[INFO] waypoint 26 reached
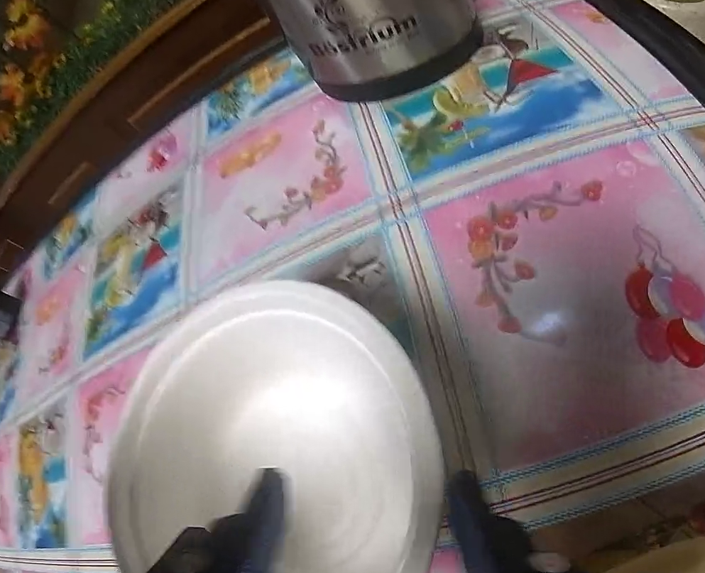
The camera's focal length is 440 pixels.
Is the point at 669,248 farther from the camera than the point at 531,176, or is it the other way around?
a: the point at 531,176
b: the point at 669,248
a: the point at 531,176

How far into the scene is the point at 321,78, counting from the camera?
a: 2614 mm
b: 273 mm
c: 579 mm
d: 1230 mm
b: 273 mm

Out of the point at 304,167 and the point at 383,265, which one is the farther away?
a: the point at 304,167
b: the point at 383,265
a: the point at 304,167

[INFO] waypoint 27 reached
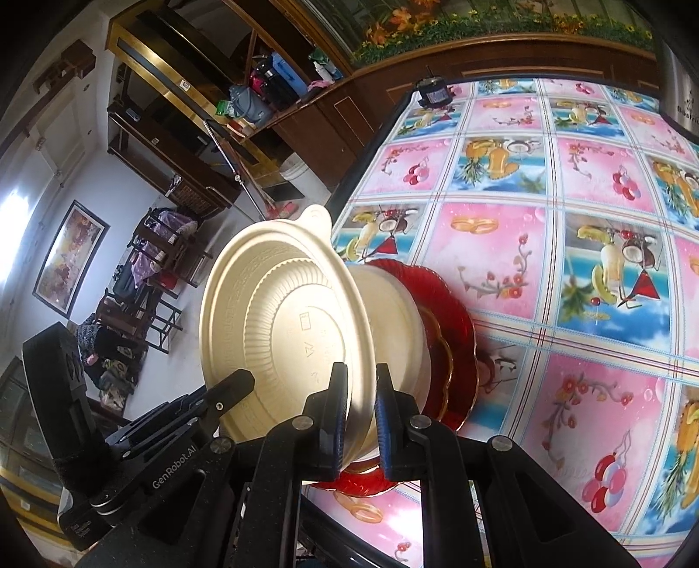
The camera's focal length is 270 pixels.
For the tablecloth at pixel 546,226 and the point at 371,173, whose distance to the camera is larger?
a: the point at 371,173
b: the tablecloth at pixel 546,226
a: the point at 371,173

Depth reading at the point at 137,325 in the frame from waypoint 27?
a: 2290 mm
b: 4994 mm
a: 2290 mm

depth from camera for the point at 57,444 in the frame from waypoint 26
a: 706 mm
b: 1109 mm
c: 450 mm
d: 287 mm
d: 287 mm

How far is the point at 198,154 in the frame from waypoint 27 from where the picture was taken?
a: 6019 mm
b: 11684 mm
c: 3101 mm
c: 3101 mm

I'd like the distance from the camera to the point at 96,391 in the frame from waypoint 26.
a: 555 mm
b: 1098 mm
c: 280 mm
c: 280 mm

